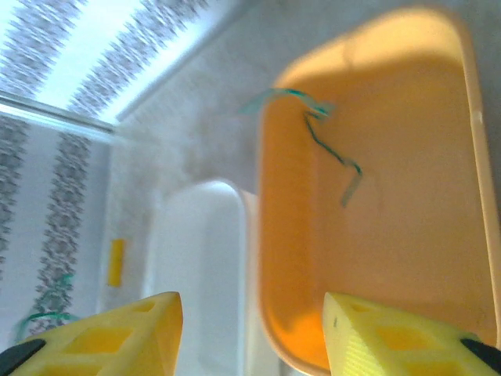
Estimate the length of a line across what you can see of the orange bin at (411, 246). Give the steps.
Actual size ≈ 16.0 cm
Edge pixels: (260, 207), (491, 173)
Apparent size = √((491 − 260)² + (207 − 173)²) = 233 px
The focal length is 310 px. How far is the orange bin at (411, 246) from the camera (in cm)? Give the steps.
Distance = focal length × actual size ÷ apparent size = 310 × 16.0 ÷ 233 = 21.3 cm
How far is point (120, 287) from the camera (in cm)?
59.0
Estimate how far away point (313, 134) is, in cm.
30.5
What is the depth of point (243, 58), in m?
0.429
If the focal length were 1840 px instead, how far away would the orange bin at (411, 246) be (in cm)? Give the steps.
Distance = focal length × actual size ÷ apparent size = 1840 × 16.0 ÷ 233 = 126.4 cm
